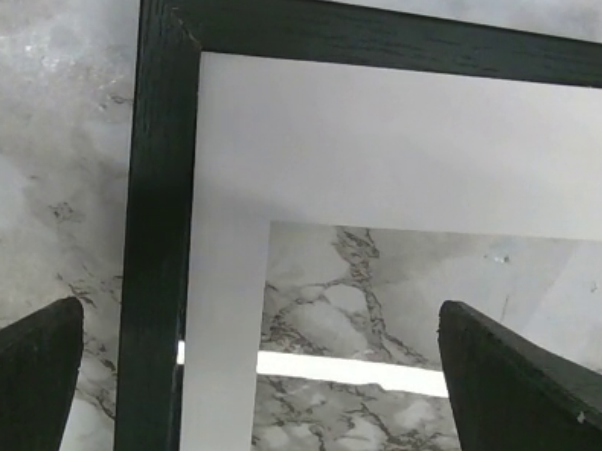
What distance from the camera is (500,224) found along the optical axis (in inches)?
9.04

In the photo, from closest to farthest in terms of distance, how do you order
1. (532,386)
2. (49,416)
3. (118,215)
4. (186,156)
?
(532,386) → (49,416) → (186,156) → (118,215)

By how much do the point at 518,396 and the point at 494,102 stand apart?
133 millimetres

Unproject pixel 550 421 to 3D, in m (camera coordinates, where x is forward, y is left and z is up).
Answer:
(0.086, -0.036, -0.028)

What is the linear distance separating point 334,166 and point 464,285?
75 mm

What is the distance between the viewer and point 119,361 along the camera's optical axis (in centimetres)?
20.1

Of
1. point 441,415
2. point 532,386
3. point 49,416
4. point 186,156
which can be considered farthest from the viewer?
point 441,415

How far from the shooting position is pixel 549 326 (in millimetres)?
250

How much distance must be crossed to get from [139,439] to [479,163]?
0.156 metres

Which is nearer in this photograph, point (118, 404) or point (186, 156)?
point (186, 156)

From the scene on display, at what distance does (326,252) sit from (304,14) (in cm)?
8.5

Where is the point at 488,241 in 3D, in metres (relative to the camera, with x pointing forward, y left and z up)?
(0.234, -0.073, -0.006)

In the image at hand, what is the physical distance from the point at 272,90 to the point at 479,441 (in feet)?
0.394

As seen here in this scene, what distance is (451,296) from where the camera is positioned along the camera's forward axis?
0.777 ft

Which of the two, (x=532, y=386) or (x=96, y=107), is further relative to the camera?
(x=96, y=107)

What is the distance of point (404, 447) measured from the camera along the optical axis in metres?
0.249

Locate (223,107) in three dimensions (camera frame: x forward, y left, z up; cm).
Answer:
(18.7, 2.4, 3.7)

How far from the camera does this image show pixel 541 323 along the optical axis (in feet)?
0.815

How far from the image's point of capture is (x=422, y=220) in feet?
0.732

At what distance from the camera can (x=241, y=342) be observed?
0.218 metres

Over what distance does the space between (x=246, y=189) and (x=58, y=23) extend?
0.258 ft

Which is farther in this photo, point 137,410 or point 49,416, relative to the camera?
point 137,410

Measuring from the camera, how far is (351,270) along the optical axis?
0.740ft
